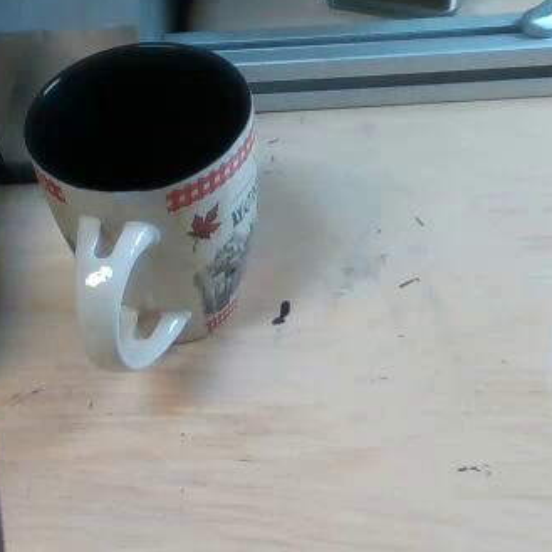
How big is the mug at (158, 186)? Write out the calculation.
True size ≈ 11.9 cm
Endpoints: (117, 48), (203, 336)
Size in pixels = √((203 − 117)² + (336 − 48)²) = 301 px
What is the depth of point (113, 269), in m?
0.347
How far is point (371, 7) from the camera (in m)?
0.560
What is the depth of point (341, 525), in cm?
36.8
